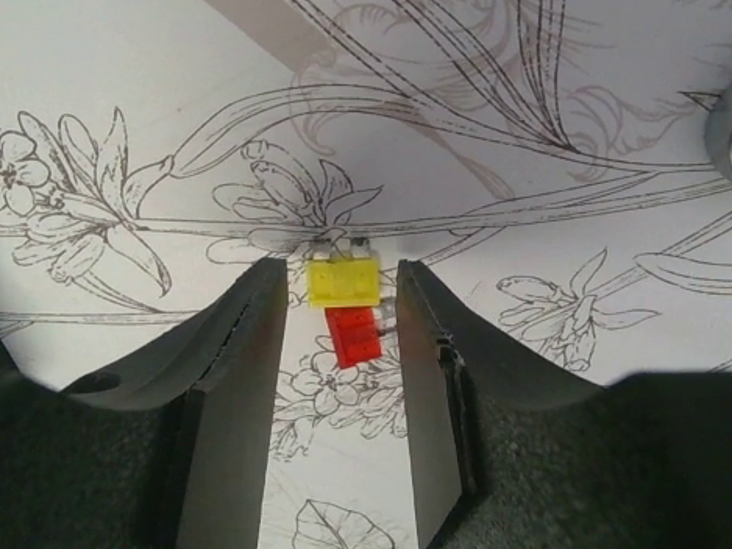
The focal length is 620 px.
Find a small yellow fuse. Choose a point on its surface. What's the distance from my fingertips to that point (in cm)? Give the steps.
Where the fingertips would meet: at (326, 274), depth ≈ 14.9 cm
Small yellow fuse: at (339, 281), depth ≈ 15.9 cm
Forward = object depth − fingertip depth = 15.9 − 14.9 = 1.0 cm
Right of the fingertips ≈ 0.3 cm
Down from the fingertips ≈ 0.3 cm
Total distance = √(forward² + right² + down²) = √(1.0² + 0.3² + 0.3²) = 1.1 cm
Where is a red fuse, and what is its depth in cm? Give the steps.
Location: (353, 325)
Edges: (332, 339), (375, 328)
Span in pixels = √((375 − 332)² + (339 − 328)²) = 44 px
Real span ≈ 1.2 cm
Depth = focal length × real span / span in pixels = 620 × 1.2 / 44 = 16.9 cm
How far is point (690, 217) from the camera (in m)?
0.159
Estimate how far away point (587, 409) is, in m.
0.040
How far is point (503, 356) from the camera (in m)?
0.087
